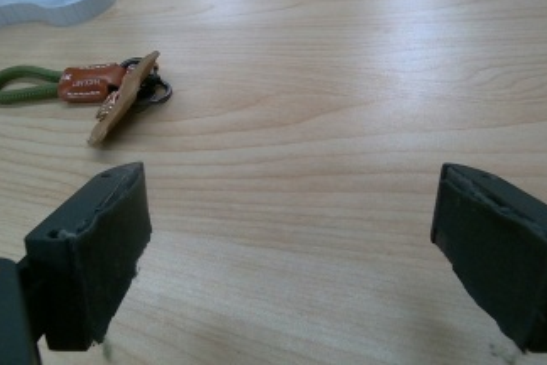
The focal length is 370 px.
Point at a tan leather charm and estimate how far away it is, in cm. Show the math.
Position in the image: (86, 81)
Edge pixels: (92, 66), (92, 102)
Size in pixels = 102 - 66 = 36 px
Real size ≈ 2.1 cm
Distance = focal length · real size / size in pixels = 370 · 2.1 / 36 = 21.6 cm
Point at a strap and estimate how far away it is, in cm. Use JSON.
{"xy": [39, 92], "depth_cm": 21.8}
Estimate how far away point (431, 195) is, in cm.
13.3
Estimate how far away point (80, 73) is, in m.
0.208
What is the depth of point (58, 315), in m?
0.066
